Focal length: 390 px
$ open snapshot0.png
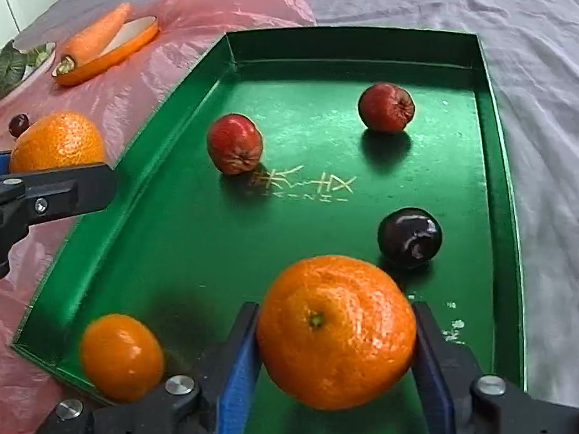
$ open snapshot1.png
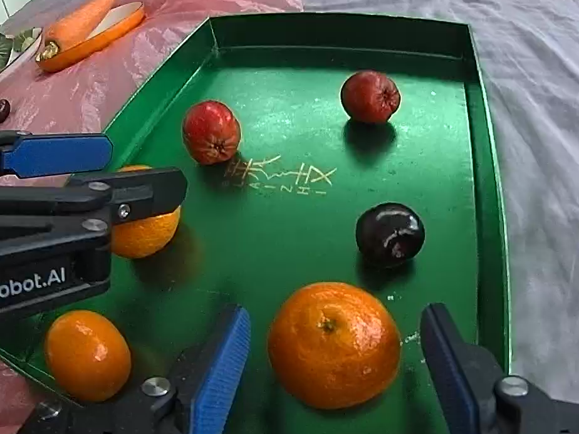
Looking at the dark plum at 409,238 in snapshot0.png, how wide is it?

2.9 cm

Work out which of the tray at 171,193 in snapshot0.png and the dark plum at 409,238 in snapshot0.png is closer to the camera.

The dark plum

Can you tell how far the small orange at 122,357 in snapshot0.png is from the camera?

12.9 cm

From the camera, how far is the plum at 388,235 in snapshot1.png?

15.5 cm

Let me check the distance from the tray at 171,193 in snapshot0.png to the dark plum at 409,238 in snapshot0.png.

14.9 cm

